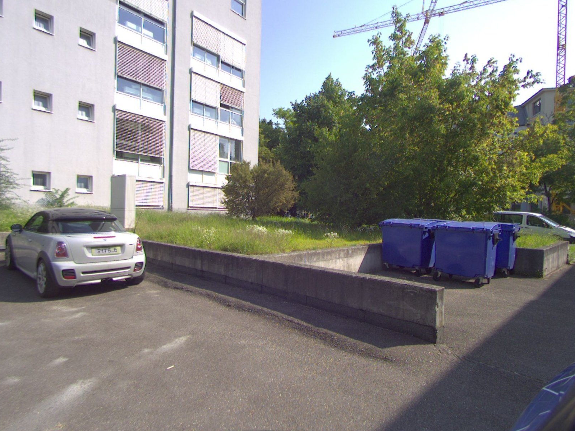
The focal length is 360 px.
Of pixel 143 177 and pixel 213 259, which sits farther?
pixel 143 177

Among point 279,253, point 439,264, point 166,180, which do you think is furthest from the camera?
point 166,180

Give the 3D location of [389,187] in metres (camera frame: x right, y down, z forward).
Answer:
(3.94, -1.06, 14.15)

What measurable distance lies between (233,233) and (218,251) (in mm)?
1988

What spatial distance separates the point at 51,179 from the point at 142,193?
4133mm

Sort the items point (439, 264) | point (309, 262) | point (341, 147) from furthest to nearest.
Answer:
1. point (341, 147)
2. point (439, 264)
3. point (309, 262)

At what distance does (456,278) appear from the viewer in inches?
339

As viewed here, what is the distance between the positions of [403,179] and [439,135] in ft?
7.52

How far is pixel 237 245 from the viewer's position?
7036 millimetres

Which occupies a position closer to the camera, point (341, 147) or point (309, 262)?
point (309, 262)

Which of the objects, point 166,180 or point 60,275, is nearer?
point 60,275

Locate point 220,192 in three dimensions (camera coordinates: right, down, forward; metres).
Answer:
(-4.09, -1.35, 21.57)

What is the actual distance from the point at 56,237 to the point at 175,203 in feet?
45.0

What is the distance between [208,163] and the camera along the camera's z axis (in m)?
20.7

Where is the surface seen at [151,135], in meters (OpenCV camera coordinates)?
(-7.52, -4.22, 19.23)

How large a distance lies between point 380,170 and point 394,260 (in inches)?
204

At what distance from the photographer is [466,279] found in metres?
8.53

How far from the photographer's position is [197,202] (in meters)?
20.1

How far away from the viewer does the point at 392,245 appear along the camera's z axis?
9.22m

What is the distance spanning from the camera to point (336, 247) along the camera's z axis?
7.92m

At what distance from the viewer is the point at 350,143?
48.3ft

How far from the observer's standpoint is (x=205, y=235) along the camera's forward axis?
26.1 ft

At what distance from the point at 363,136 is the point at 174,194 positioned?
33.8 feet
